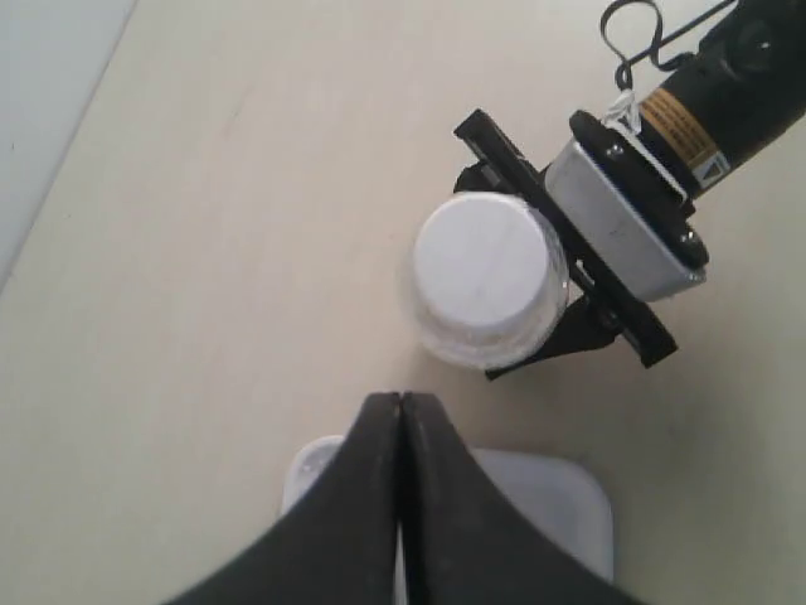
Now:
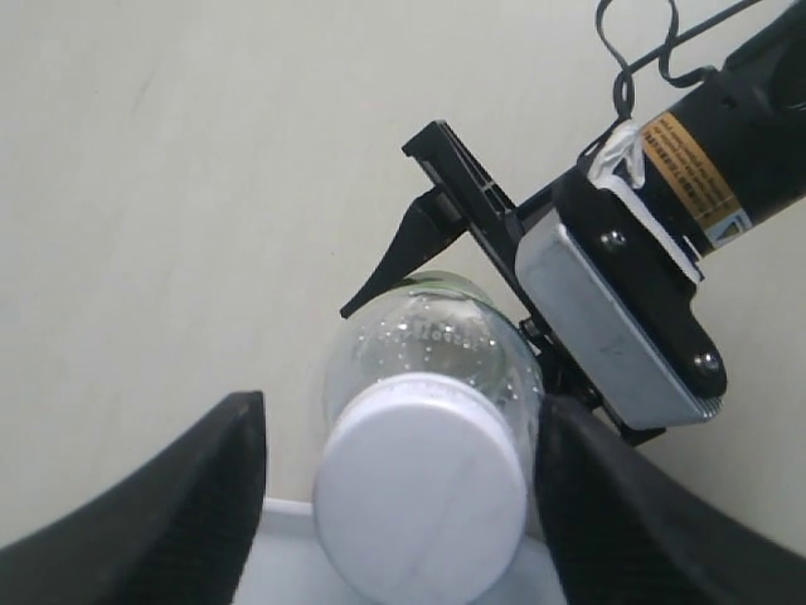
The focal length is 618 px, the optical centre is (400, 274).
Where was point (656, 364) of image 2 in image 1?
[651, 237]
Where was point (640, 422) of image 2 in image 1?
[644, 290]
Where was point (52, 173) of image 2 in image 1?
[162, 185]
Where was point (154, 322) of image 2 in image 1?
[244, 298]
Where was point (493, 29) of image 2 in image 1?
[520, 59]
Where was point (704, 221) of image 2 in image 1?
[691, 163]
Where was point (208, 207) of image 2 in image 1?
[289, 206]
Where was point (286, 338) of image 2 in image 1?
[354, 307]
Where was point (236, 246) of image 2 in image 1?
[312, 236]
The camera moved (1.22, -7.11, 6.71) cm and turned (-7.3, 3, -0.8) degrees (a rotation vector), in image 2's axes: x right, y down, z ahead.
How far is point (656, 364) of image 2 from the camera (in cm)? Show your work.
Match in image 1: (651, 237)
Lens distortion: small
With the camera's turn undone = (651, 237) rotated by (7.3, -3, 0.8) degrees = (619, 162)
Shift in y = 162 - 364 = -202 px
Pixels from centre = 162 - 274 = -112 px
Depth = (focal length * move down - pixels from centre * move ahead) / shift = (618 * (-7.11) - (-112) * 6.71) / (-202) = (-4393.98 - (-751.52)) / (-202) = -3642.46 / (-202) = 18.0 cm
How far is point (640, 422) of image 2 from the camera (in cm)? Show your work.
Match in image 1: (644, 290)
Lens distortion: small
With the camera's turn undone = (644, 290) rotated by (7.3, -3, 0.8) degrees = (609, 215)
Shift in y = 215 - 422 = -207 px
Pixels from centre = 215 - 274 = -59 px
Depth = (focal length * move down - pixels from centre * move ahead) / shift = (618 * (-7.11) - (-59) * 6.71) / (-207) = (-4393.98 - (-395.89)) / (-207) = -3998.09 / (-207) = 19.3 cm
